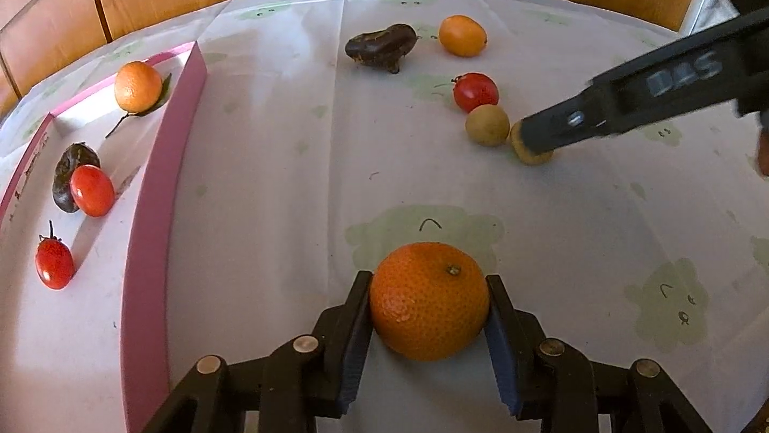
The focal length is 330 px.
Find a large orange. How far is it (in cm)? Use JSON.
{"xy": [428, 290], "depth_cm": 8.9}
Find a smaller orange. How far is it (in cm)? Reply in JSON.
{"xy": [461, 36], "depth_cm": 23.8}
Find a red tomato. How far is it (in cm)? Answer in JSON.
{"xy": [472, 89], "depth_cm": 19.0}
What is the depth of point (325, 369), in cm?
6.8
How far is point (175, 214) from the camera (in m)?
0.13
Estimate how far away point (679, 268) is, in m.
0.14
